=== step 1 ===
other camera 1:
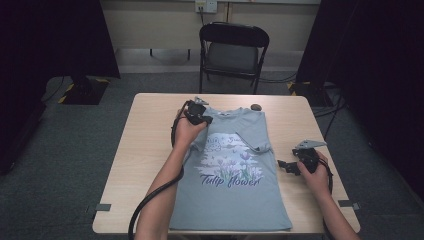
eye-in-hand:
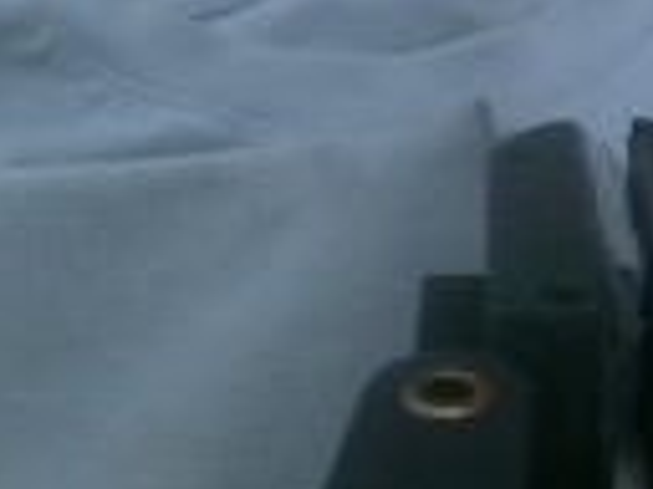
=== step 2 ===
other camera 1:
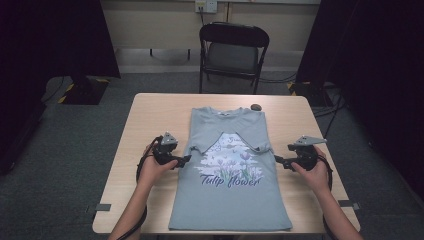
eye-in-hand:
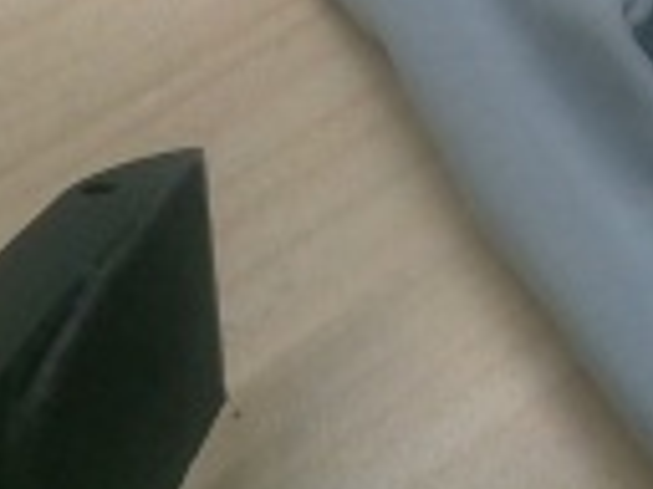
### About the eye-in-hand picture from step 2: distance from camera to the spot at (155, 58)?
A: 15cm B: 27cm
A

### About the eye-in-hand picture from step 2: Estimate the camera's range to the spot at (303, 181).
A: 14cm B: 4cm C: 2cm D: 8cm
A

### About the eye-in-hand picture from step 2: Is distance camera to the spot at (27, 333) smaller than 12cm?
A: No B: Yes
B

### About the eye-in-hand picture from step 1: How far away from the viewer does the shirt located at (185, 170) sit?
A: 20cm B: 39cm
A

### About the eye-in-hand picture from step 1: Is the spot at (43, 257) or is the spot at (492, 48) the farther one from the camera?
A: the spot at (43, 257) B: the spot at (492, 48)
B

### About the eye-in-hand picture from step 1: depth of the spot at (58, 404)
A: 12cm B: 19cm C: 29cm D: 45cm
B

